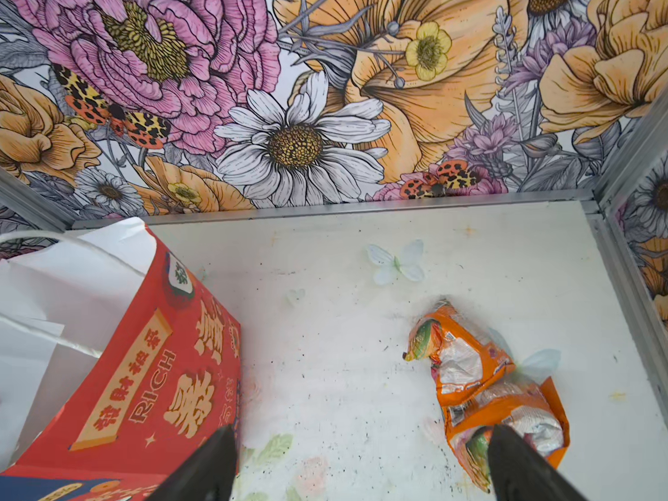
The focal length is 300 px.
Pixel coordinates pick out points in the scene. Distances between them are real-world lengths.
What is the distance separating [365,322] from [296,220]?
10.11 inches

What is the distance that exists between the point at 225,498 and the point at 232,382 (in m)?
0.383

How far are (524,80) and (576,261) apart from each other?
0.277 metres

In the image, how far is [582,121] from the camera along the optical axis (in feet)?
1.467

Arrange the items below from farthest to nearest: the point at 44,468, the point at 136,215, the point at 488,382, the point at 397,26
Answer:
the point at 136,215 → the point at 397,26 → the point at 488,382 → the point at 44,468

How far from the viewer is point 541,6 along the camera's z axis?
0.350 m

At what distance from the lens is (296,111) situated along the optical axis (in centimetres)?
49.7

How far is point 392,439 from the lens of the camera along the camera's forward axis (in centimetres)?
38.8

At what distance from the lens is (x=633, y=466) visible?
31.2cm

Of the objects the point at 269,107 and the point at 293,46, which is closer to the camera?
the point at 293,46

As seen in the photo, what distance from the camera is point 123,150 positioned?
2.007ft

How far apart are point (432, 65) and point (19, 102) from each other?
65.6cm

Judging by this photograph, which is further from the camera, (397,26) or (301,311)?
(301,311)

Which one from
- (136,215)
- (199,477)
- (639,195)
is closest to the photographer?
(199,477)

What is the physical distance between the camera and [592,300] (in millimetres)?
420

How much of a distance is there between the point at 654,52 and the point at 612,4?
0.097m

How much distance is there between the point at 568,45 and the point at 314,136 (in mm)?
373

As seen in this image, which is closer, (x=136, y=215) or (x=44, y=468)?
(x=44, y=468)

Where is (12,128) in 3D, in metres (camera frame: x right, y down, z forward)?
(-0.559, -0.198, 0.602)

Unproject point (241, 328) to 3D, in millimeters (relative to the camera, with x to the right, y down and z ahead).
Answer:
(-156, 128, 529)

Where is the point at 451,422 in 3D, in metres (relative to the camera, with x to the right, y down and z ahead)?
(0.150, 0.206, 0.358)

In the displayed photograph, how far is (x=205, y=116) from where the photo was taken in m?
0.531

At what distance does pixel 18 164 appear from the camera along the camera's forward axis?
2.224ft
